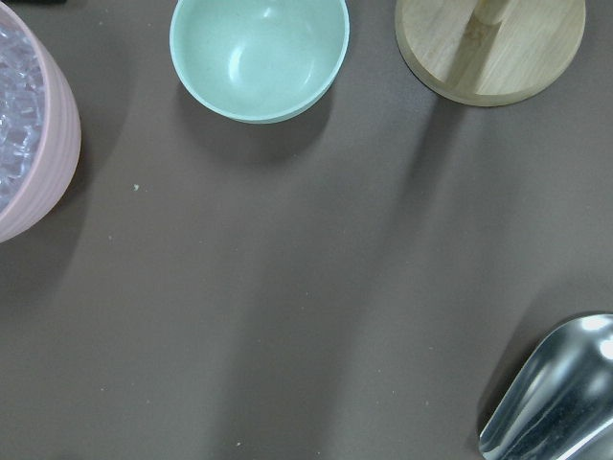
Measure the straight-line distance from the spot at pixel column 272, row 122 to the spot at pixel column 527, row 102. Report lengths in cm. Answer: 20.7 centimeters
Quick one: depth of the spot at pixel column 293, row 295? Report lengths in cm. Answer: 36.3 centimeters
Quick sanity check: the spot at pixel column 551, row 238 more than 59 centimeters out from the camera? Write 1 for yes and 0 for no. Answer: 0
